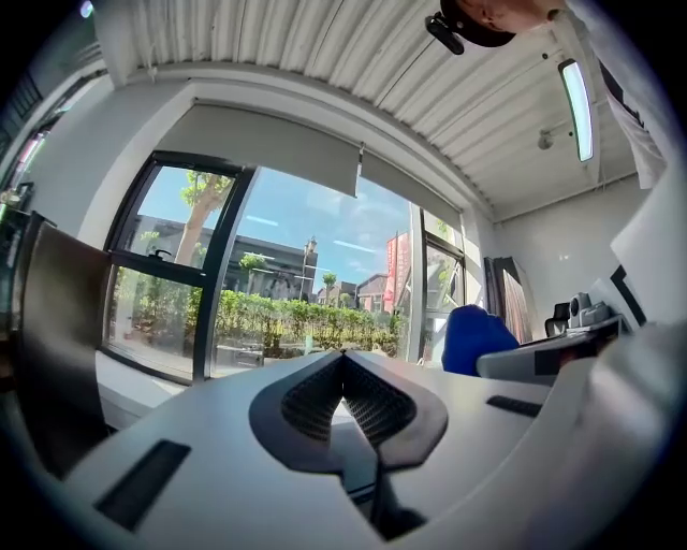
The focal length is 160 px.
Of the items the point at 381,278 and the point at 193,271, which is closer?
the point at 193,271

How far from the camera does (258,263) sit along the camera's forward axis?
1039 mm

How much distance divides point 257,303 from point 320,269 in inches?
20.34

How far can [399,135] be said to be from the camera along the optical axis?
4.284 feet

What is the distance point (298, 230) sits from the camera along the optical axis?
119.6 cm

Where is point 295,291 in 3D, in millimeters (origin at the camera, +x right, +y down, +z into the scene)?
(-334, 131, 1127)

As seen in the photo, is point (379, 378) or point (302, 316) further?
point (302, 316)

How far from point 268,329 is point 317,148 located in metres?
1.471

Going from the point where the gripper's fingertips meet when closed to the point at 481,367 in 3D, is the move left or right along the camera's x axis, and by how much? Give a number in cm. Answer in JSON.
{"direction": "right", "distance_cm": 11.8}

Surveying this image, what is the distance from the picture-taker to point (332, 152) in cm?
123.1

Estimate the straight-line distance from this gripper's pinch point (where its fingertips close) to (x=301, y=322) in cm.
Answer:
108.9

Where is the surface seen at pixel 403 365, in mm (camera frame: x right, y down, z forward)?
(36, 55, 86)

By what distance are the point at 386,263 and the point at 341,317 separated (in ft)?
2.207

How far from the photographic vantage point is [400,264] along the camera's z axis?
1.600 meters

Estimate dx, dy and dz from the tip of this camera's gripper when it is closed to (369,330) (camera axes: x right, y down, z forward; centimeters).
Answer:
(22.5, 43.9, 123.8)

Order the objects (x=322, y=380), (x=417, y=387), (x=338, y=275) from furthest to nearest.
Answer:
1. (x=338, y=275)
2. (x=322, y=380)
3. (x=417, y=387)

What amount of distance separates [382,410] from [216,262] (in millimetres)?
1082

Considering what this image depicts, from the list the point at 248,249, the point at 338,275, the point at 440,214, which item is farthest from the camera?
the point at 440,214

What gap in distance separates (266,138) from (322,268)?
3.788 feet

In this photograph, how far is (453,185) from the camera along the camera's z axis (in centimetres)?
168.5

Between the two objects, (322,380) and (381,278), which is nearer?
(322,380)

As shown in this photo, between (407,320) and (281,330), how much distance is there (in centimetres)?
118.6

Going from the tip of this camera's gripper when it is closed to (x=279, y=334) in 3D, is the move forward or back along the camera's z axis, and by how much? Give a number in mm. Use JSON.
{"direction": "forward", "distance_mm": 925}

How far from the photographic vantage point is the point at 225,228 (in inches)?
34.20

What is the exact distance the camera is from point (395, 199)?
1.708 metres

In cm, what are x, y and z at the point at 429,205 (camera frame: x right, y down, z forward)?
(100.8, -78.3, 167.5)

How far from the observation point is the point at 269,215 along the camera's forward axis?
3.649 feet
